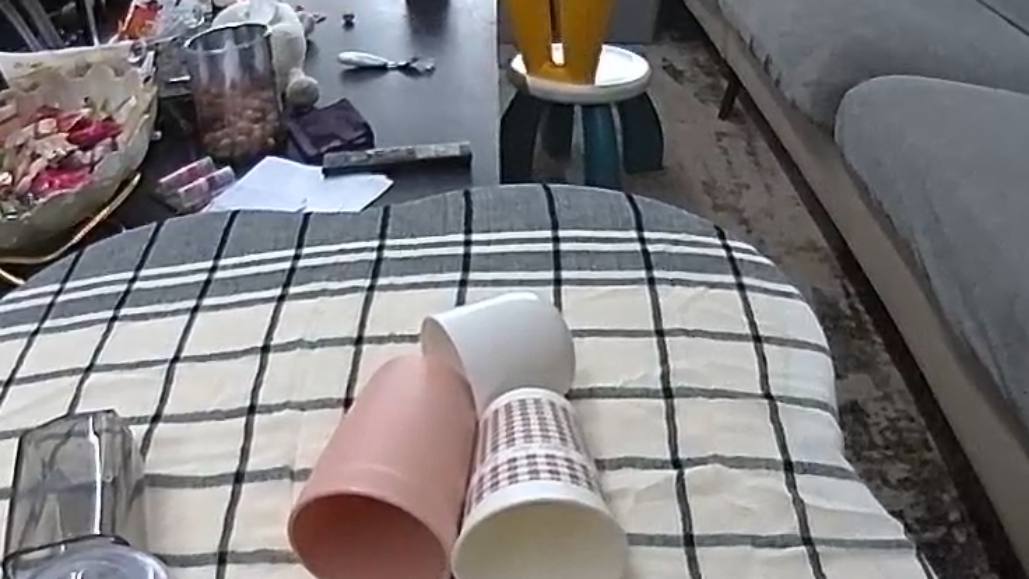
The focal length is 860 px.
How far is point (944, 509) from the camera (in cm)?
100.9
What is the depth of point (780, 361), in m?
0.49
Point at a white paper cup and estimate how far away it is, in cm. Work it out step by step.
Position in the image: (541, 543)
Edges: (470, 491), (617, 522)
Span in the image = sqrt((617 - 470)^2 + (522 - 491)^2) = 150 px
Real span: about 6.1 cm
Depth = focal length * real span / span in the image = 860 * 6.1 / 150 = 35.0 cm
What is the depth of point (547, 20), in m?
1.37
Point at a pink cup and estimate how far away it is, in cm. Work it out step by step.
Position in the image: (347, 543)
Edges: (316, 463), (465, 492)
Span in the image = sqrt((465 - 316)^2 + (492 - 463)^2) = 152 px
Real span: about 6.4 cm
Depth = focal length * real span / span in the image = 860 * 6.4 / 152 = 36.2 cm
